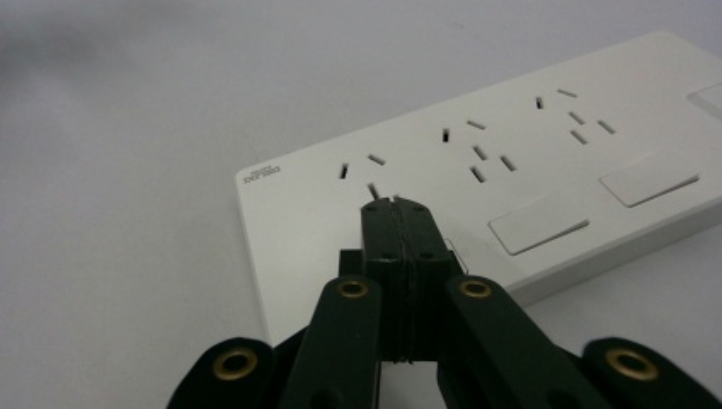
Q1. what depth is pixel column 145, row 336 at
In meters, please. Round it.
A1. ~0.14 m.

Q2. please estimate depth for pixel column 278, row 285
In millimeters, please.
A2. ~117 mm.

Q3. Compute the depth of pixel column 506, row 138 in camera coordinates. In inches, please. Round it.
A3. ~6 in.

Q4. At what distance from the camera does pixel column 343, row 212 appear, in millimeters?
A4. ~131 mm.

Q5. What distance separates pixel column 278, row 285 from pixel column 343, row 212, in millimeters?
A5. ~33 mm.

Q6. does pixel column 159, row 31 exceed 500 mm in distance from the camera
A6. No.

